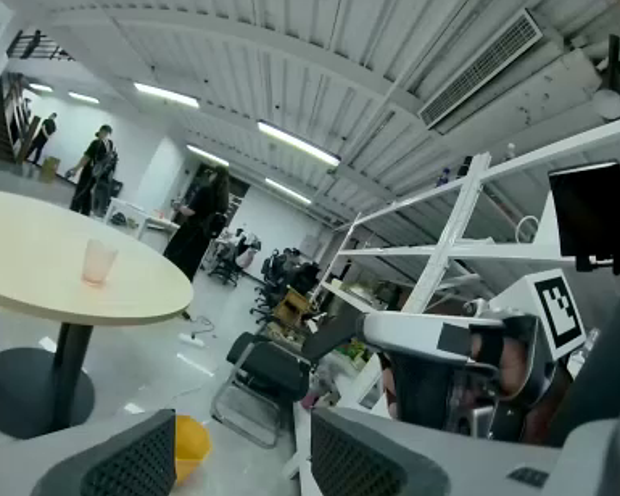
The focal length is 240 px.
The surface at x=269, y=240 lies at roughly eighteen feet from the camera.
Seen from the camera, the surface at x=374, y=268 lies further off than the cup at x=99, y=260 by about eight feet.
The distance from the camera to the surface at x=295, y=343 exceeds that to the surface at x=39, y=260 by five feet.
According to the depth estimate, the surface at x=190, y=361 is five feet from the camera.
